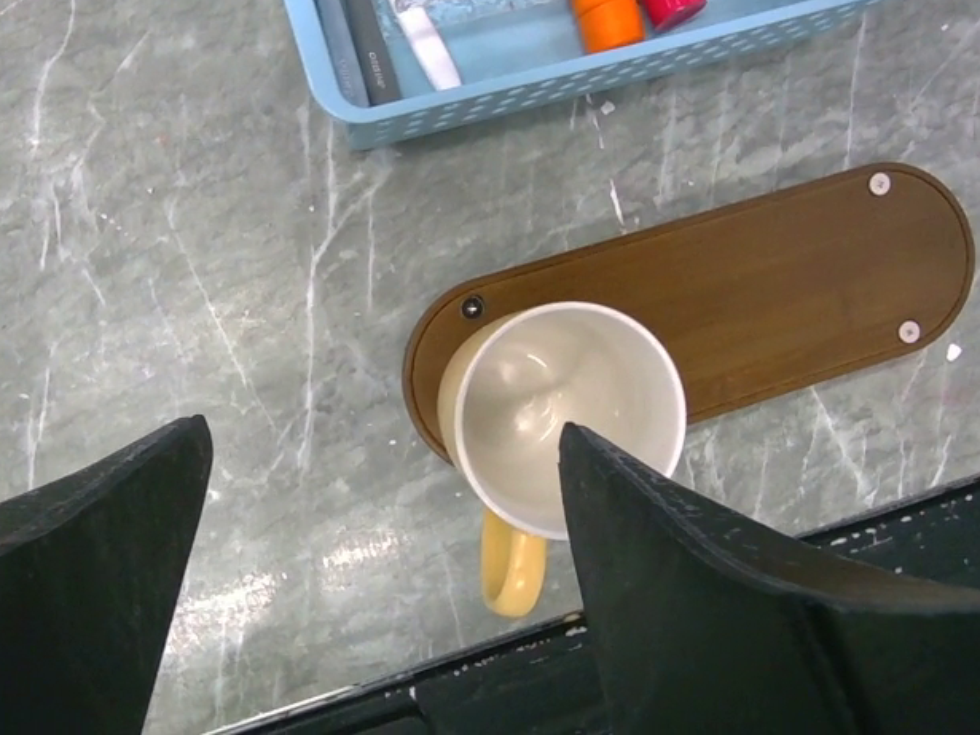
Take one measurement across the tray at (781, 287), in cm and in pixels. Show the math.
Actual span ≈ 9.8 cm
Edge pixels: (662, 227), (716, 414)
Apparent span = sqrt((716 - 662)^2 + (414 - 227)^2) = 195 px
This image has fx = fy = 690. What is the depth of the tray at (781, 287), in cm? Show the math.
Distance = focal length * actual span / apparent span = 690 * 9.8 / 195 = 34.7 cm
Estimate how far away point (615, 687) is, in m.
0.11
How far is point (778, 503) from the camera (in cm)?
38.2
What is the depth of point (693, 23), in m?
0.36
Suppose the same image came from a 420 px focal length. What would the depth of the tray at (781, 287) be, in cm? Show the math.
Distance = focal length * actual span / apparent span = 420 * 9.8 / 195 = 21.1 cm
